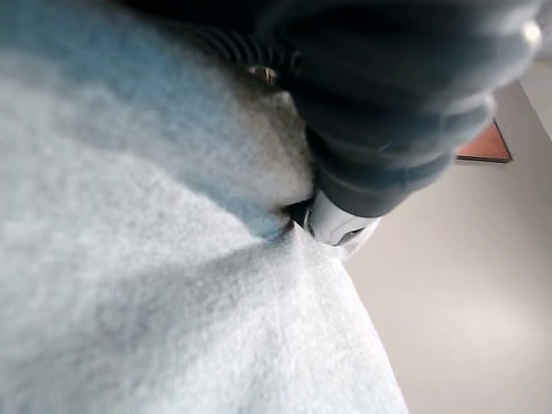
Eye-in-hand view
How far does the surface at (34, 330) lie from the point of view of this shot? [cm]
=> The surface at (34, 330) sits about 7.2 centimetres away.
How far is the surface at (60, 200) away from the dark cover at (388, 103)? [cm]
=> Estimated: 9.6 centimetres.
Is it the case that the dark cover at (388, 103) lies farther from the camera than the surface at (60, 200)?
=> No.
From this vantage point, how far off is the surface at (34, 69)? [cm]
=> Looks like 7.2 centimetres.
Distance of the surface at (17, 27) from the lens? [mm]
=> About 66 millimetres from the camera.
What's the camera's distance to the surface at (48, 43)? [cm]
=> Maybe 6.9 centimetres.
